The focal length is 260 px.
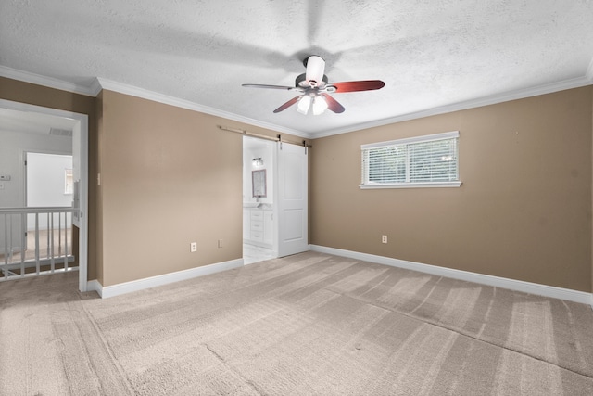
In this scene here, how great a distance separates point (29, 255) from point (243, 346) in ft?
18.1

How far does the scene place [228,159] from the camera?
4008mm

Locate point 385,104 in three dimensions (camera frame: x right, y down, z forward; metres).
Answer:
(1.20, -1.26, 3.53)

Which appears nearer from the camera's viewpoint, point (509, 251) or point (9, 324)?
point (9, 324)

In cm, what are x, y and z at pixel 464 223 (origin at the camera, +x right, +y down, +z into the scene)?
(227, 34, 354)

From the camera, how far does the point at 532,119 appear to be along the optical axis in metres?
3.05

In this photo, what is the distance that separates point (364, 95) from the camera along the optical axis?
3.22 m

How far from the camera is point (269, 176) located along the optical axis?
6.04 meters

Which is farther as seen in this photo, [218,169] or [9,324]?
[218,169]

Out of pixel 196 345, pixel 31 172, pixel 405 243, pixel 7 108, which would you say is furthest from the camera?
pixel 31 172

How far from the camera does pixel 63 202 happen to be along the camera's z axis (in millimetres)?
7988

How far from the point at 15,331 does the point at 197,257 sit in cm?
180

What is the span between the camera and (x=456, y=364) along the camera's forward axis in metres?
1.76

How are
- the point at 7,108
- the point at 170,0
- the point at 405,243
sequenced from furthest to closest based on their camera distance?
the point at 405,243 → the point at 7,108 → the point at 170,0

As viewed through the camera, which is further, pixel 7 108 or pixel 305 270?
pixel 305 270

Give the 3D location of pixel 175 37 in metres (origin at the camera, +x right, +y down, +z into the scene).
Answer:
(-0.95, -1.26, 2.06)

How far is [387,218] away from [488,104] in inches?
79.9

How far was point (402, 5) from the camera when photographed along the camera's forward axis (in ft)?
5.52

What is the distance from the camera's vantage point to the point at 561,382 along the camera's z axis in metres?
1.58

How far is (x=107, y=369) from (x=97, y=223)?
187 centimetres

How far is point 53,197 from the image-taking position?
25.6 ft

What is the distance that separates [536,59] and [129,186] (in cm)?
432

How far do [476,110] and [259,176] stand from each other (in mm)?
4328
